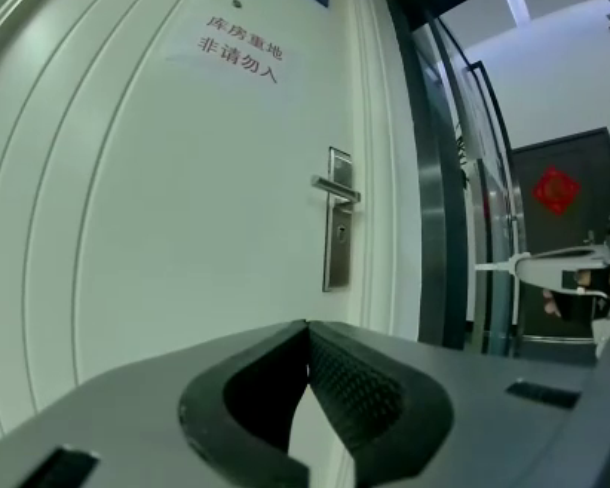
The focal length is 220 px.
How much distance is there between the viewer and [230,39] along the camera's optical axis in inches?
14.26

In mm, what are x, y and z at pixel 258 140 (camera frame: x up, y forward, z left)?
(204, 407, 93)

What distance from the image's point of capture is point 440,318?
0.635 meters

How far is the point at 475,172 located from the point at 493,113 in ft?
4.140

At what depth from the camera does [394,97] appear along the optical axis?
0.688m

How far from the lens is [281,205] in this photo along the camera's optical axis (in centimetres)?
43.2

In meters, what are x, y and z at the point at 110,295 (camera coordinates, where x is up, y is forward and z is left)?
(-0.084, 0.264, 0.274)

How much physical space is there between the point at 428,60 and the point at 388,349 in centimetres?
138.7

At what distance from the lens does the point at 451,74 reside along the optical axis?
0.659m

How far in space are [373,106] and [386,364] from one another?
0.713 meters

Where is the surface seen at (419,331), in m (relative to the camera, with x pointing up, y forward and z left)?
(-0.293, 0.671, -0.364)

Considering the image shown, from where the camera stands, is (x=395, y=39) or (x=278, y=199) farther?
(x=395, y=39)

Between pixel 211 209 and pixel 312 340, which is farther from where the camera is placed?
pixel 211 209

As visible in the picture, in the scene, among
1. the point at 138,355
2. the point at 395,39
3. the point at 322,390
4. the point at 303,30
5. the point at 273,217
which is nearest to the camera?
the point at 322,390

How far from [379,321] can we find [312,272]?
0.217 m

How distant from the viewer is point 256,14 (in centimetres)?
39.7

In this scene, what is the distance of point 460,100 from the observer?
64.1 cm

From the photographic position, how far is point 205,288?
1.134 feet

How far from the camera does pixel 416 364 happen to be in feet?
0.225

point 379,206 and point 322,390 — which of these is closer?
point 322,390

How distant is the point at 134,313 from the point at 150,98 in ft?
1.140

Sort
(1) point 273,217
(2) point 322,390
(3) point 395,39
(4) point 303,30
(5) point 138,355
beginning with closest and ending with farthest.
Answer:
(2) point 322,390 → (5) point 138,355 → (1) point 273,217 → (4) point 303,30 → (3) point 395,39

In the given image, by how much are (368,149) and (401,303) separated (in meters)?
0.441
